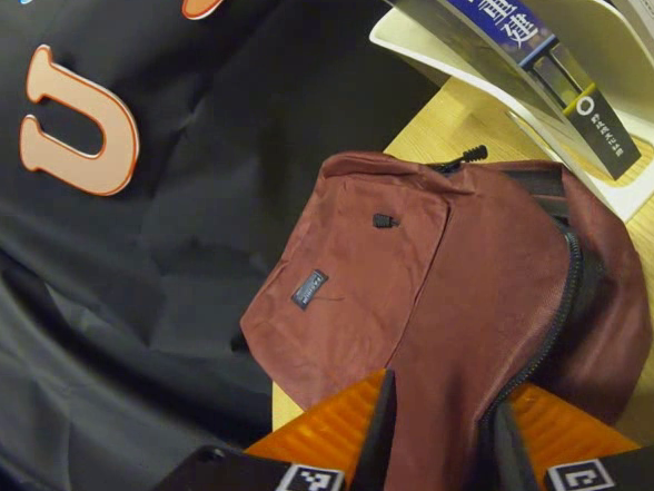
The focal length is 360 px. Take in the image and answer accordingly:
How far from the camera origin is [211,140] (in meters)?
0.572

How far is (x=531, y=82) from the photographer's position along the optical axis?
16.1cm

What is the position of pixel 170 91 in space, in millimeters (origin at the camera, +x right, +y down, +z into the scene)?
(-276, -272, 500)

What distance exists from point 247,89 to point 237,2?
0.541 feet

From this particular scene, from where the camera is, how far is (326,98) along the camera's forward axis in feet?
1.787

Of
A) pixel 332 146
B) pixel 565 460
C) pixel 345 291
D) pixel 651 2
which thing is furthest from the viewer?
pixel 332 146

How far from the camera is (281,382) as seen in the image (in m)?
0.354

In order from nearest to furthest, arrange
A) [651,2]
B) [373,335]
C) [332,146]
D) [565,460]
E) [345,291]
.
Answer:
[565,460] < [651,2] < [373,335] < [345,291] < [332,146]

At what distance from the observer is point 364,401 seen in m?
0.118

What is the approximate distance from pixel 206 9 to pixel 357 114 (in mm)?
332

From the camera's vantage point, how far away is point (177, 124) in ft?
1.780

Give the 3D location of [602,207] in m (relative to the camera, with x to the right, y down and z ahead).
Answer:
(0.140, -0.022, 0.143)

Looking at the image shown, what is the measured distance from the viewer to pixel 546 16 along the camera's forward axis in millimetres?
156

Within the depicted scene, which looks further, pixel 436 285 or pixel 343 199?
pixel 343 199

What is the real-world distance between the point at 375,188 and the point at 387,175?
21mm

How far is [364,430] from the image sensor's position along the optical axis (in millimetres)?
99

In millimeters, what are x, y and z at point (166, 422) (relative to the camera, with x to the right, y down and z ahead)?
(-379, 421, 629)

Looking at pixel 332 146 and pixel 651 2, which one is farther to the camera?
pixel 332 146

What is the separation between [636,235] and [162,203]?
0.716 metres

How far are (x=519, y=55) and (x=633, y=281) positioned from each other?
151 millimetres

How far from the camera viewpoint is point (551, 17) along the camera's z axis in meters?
0.153

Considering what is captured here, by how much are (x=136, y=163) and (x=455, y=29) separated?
0.596m
